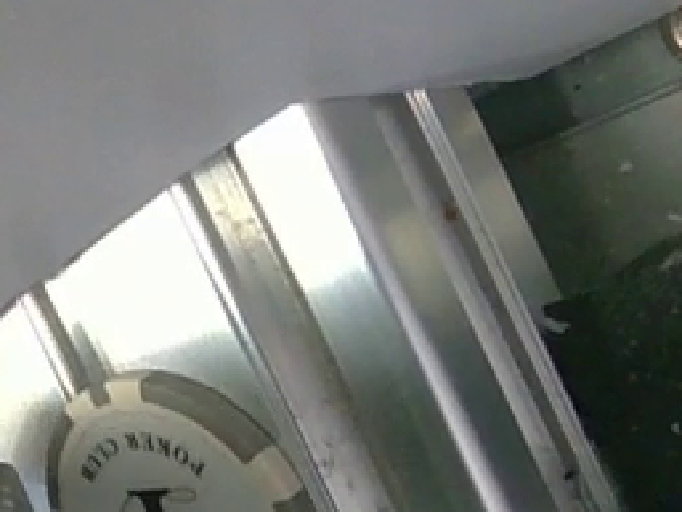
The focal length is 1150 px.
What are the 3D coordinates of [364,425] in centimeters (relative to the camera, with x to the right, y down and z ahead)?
(0.2, 1.7, 12.0)

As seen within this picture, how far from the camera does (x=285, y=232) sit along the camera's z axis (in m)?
0.119

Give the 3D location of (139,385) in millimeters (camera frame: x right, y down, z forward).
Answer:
(-24, 15, 134)

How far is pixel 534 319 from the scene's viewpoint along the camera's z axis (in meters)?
0.130

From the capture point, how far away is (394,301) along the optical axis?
11.5 cm

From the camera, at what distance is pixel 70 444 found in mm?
143

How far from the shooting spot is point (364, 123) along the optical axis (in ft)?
0.392

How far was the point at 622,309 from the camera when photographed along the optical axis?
12.6cm

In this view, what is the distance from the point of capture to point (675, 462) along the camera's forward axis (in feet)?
0.415

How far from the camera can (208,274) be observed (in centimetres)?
12.5

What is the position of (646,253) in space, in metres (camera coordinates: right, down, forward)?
(0.035, 0.000, 0.152)

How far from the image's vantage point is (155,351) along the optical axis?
13.2cm
